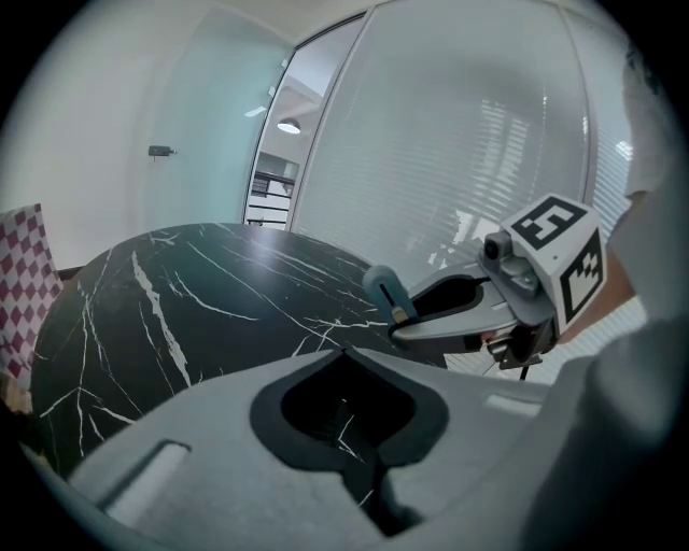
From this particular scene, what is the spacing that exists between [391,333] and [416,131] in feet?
2.221

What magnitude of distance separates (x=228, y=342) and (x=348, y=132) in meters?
0.864

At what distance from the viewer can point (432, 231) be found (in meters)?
0.489

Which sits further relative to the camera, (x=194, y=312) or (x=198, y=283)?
(x=198, y=283)

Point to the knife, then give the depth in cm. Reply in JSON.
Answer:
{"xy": [384, 291], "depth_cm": 13.1}

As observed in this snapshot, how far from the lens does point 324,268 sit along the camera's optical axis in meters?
0.456

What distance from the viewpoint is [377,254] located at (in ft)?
2.041

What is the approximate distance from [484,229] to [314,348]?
0.548 m

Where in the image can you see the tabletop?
(163, 311)

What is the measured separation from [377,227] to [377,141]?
14.08 inches

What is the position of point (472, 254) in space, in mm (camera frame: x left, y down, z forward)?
(-393, -57, 423)

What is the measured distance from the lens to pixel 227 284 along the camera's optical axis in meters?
0.262

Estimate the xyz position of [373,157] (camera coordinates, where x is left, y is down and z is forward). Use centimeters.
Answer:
(-11.6, -46.0, 56.3)

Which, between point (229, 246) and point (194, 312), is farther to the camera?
point (229, 246)

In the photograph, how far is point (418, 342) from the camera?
0.120 meters

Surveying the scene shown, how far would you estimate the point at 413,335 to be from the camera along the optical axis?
122 mm

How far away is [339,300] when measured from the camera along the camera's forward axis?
342mm

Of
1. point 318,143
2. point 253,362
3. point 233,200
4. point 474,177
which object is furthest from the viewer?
point 233,200

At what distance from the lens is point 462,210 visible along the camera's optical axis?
420mm
